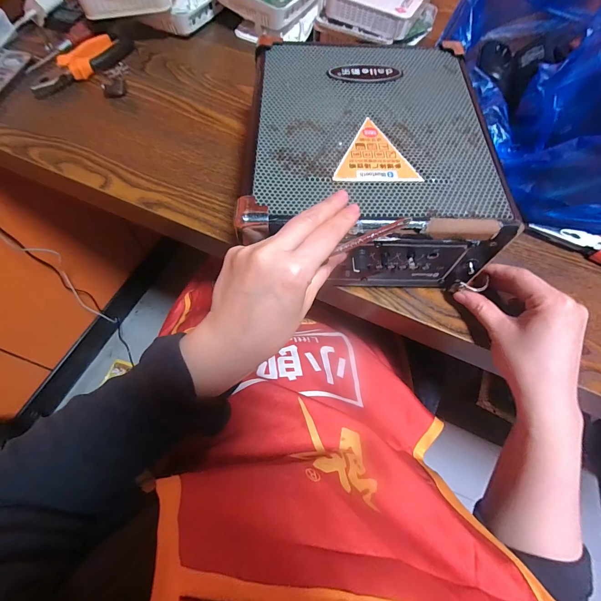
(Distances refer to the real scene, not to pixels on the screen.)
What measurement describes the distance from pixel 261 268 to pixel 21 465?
194mm

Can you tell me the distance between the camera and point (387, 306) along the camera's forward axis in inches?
12.23

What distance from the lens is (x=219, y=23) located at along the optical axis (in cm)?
51.6

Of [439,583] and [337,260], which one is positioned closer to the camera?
[439,583]

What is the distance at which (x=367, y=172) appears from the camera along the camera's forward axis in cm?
25.5

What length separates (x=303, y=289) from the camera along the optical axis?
0.650ft

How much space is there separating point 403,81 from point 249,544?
37.4 cm

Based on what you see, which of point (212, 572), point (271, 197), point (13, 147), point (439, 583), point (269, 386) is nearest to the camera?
point (212, 572)

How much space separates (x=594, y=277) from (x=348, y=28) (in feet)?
1.433

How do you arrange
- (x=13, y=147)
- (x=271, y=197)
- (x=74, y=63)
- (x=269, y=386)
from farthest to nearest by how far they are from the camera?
(x=74, y=63)
(x=13, y=147)
(x=269, y=386)
(x=271, y=197)

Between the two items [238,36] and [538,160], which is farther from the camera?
[238,36]

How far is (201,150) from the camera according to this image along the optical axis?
0.389m

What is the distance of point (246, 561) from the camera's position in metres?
0.126

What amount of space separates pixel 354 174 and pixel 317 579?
24.8cm

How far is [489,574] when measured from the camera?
0.610ft

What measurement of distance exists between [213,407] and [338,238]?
142 millimetres

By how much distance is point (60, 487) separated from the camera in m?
0.201

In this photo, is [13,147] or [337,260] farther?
[13,147]

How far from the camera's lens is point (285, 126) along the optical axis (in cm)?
27.5

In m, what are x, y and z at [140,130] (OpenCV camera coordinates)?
(-0.198, -0.209, 0.398)

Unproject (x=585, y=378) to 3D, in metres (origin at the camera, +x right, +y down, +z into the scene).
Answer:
(0.252, 0.069, 0.285)

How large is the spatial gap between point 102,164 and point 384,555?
443mm

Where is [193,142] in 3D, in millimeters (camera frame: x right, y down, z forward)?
(-131, -193, 394)
